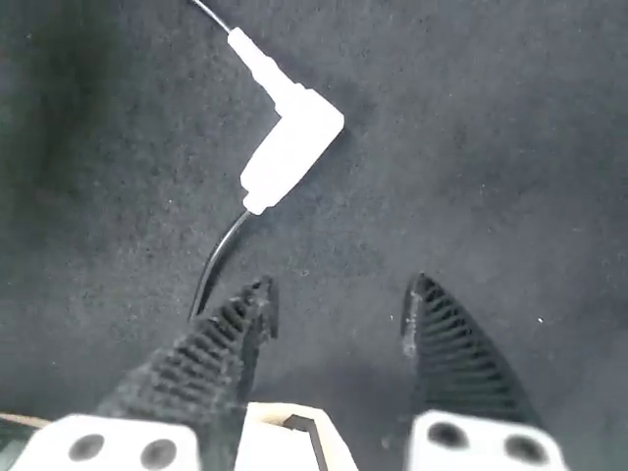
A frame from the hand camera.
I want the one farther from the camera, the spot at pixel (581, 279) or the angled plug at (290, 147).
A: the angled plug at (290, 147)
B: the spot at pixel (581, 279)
B
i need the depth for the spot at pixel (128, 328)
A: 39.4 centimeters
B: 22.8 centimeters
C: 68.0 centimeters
B
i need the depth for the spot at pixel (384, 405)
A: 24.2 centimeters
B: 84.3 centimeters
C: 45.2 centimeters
A
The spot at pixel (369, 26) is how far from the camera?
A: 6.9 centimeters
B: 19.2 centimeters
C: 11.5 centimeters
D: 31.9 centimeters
B
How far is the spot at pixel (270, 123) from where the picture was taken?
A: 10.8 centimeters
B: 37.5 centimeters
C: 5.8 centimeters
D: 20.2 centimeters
D
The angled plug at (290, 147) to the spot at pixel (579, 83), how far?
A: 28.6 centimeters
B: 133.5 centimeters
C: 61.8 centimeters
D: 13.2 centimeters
D
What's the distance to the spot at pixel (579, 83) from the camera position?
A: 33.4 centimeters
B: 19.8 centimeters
B
